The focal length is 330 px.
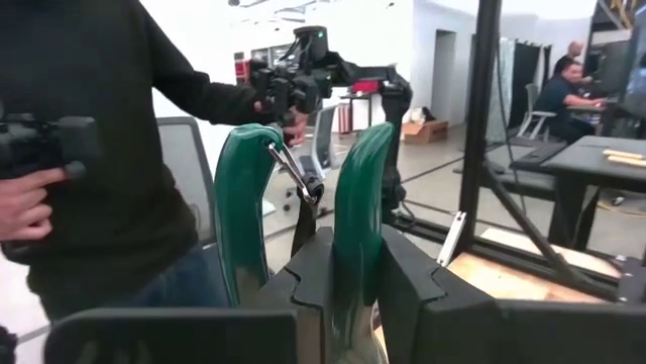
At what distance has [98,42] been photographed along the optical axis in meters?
0.52

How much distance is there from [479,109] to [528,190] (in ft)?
1.94

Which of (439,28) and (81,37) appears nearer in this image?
(81,37)

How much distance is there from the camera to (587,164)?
3.338 ft

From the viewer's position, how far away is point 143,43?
59.9 centimetres

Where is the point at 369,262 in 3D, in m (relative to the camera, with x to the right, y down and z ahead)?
(0.014, 0.021, 0.090)

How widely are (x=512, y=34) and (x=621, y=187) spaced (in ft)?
16.97

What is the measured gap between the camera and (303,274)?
70 mm

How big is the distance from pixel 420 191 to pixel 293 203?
4.592ft

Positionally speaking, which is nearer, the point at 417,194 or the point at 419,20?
the point at 417,194

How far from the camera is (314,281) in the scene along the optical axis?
2.64 inches

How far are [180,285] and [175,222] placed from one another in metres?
0.14

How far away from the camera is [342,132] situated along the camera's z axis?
6495 mm

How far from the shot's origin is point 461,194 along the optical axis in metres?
0.79

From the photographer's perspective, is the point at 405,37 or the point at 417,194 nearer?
the point at 417,194

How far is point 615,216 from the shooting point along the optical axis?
9.507 ft

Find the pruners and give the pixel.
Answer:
(355, 252)

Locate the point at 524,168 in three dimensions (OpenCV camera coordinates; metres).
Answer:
(0.783, -0.061, 1.243)

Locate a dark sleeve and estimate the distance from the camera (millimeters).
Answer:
(190, 73), 744 millimeters
